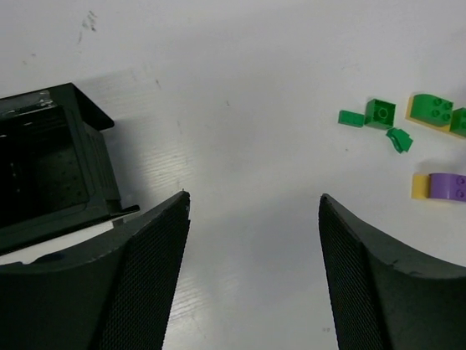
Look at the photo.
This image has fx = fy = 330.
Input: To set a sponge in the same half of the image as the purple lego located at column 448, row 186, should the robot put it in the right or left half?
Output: right
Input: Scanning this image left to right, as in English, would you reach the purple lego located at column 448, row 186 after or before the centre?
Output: after
